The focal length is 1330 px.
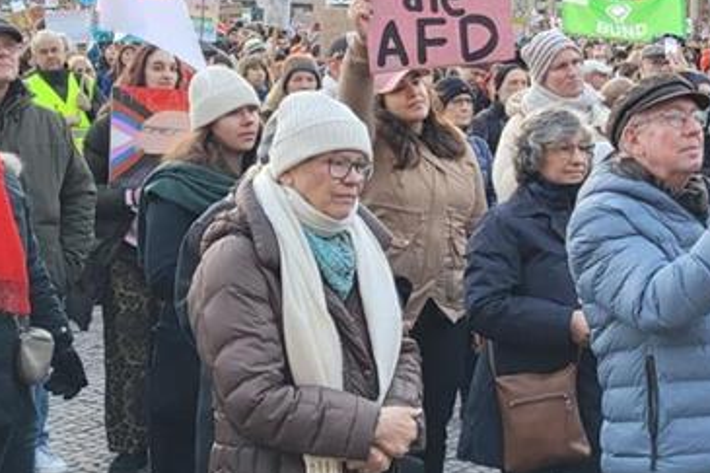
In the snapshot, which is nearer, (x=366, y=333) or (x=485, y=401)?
(x=366, y=333)

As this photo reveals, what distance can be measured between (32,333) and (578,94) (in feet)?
10.8

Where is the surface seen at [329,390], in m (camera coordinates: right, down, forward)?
(-0.06, 0.36, 3.21)

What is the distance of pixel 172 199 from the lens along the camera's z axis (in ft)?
15.6

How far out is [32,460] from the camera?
469 centimetres

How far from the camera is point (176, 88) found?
256 inches

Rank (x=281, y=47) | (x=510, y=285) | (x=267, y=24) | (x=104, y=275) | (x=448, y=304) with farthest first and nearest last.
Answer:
(x=267, y=24)
(x=281, y=47)
(x=104, y=275)
(x=448, y=304)
(x=510, y=285)

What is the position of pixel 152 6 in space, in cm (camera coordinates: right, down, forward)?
(-74, -83, 483)

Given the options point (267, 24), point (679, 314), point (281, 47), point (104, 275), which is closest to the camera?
point (679, 314)

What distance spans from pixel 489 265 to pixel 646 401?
3.13ft

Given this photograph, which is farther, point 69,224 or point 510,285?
point 69,224

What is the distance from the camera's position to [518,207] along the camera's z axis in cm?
447

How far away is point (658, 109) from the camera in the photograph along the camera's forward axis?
12.0ft

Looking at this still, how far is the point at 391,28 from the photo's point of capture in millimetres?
4952

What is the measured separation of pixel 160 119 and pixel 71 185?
2.48 feet

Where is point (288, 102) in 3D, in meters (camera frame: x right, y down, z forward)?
(-0.17, -0.35, 3.51)

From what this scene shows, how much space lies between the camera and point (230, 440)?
3.32 m

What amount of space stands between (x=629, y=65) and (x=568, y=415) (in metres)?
8.71

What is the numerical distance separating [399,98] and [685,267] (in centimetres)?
207

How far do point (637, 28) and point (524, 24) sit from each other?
17793 mm

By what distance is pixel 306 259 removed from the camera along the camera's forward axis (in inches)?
130

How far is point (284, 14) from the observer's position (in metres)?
24.8

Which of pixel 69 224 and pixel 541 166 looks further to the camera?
pixel 69 224
